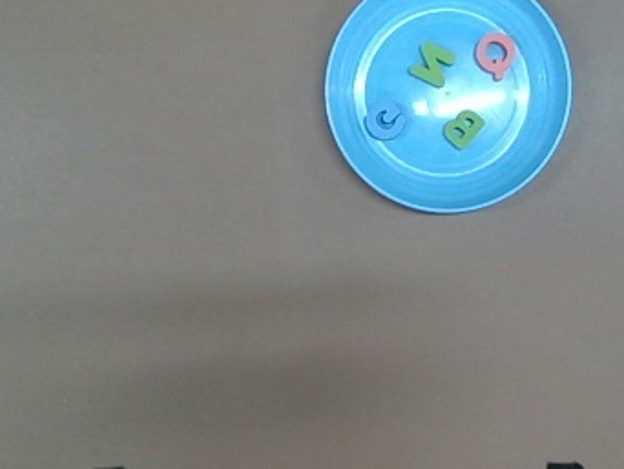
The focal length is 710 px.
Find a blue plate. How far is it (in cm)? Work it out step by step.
Location: (449, 79)
Endpoints: (360, 176), (536, 1)
Span in pixels = √((536 − 360)² + (176 − 1)²) = 248 px
True span ≈ 20.0 cm
Distance from the camera = focal length × true span ÷ span in pixels = 710 × 20.0 ÷ 248 = 57.3 cm
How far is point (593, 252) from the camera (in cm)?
59.3
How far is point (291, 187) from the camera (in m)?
0.605
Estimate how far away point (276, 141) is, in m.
0.603
